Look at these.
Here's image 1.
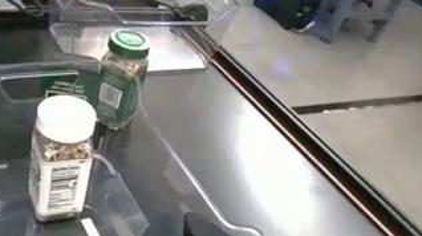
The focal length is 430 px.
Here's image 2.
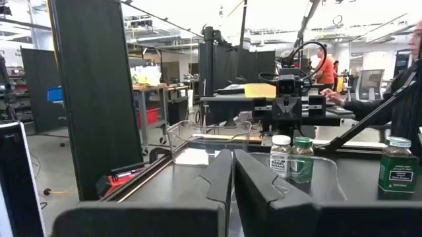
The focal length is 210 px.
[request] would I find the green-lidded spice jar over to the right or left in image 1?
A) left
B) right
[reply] A
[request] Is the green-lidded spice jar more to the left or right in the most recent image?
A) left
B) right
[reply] B
